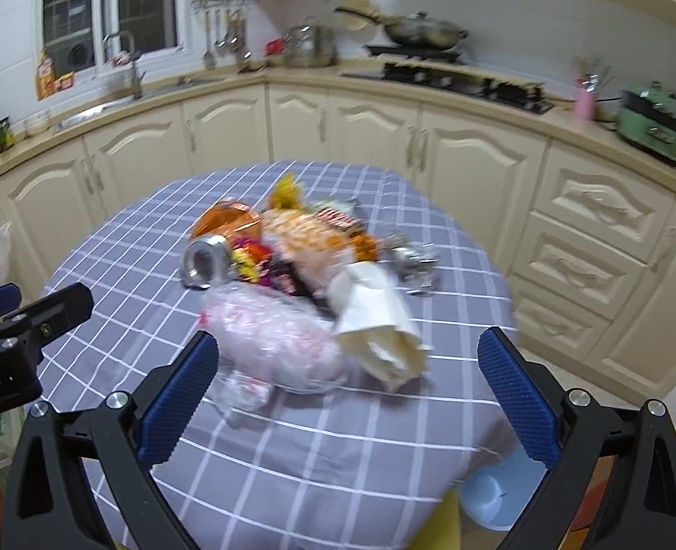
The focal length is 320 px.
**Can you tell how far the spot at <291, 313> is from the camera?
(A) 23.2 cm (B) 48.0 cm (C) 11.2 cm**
A

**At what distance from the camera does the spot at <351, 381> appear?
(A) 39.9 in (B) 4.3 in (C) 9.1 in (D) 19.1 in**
C

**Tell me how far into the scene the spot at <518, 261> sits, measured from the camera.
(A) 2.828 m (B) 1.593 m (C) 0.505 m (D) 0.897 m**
D

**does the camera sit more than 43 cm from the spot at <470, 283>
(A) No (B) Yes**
A

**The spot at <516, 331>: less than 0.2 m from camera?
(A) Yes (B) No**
B

